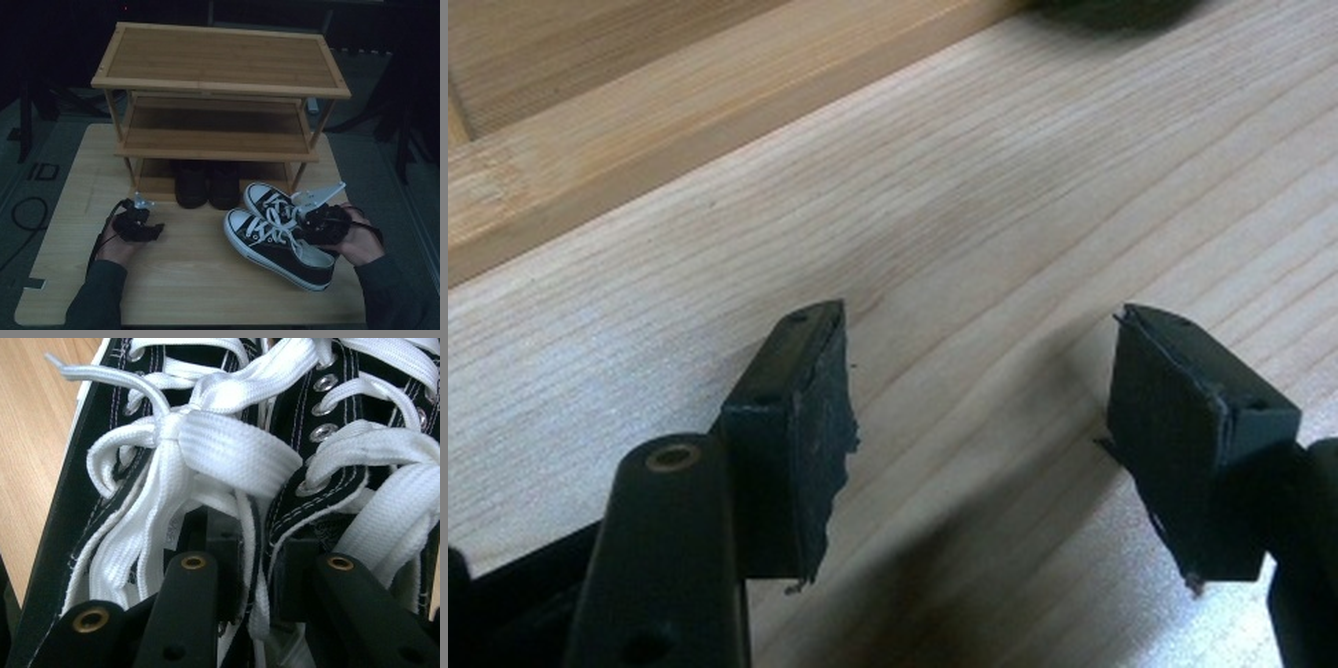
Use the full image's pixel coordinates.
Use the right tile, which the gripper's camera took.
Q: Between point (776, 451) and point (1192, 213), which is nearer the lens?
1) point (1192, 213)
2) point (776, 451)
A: 2
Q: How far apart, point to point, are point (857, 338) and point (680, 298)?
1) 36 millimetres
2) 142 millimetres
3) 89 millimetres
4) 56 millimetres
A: 1
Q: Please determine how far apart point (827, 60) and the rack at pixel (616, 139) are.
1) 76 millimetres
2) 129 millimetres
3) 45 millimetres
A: 3
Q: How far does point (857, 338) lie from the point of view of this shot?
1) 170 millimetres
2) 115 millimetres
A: 2
